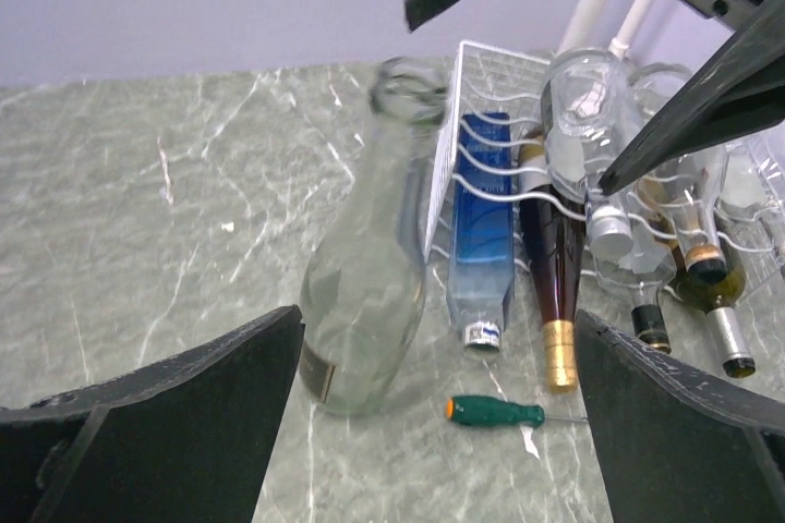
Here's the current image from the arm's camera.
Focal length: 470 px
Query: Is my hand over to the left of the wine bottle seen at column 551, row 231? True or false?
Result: True.
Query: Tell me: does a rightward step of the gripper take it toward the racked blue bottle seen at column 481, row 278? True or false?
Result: True.
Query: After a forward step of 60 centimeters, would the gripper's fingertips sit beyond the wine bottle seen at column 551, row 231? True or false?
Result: True.
